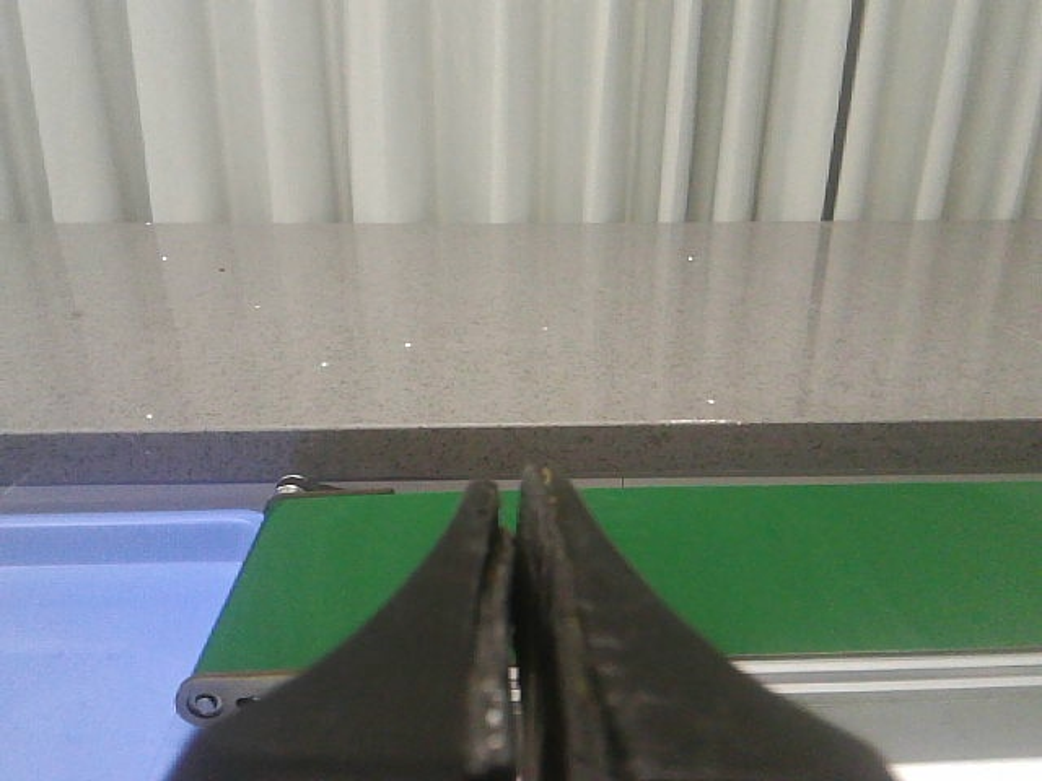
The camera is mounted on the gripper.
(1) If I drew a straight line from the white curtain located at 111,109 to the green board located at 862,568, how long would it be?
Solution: 109.0 centimeters
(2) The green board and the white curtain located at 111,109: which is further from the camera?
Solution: the white curtain
